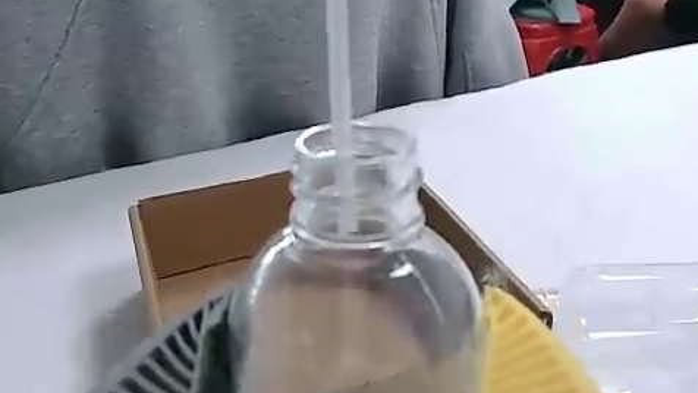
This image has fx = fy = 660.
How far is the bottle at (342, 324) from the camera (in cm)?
11.0
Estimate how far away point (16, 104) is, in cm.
43.3
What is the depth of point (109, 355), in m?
0.323
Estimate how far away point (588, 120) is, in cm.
50.8
